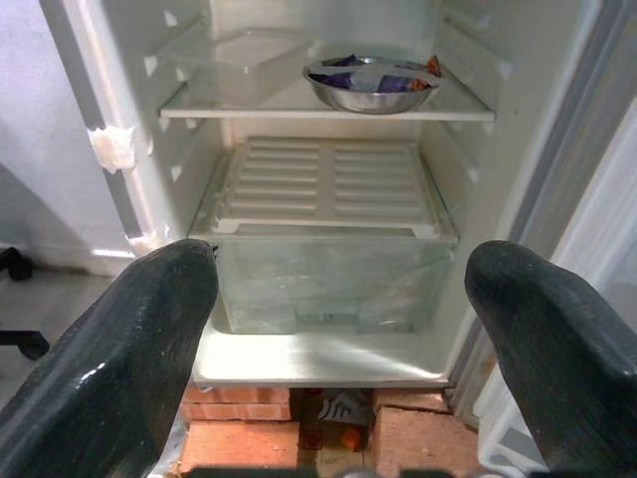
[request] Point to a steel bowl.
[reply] (x=373, y=86)
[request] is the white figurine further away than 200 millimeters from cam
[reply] white figurine not found
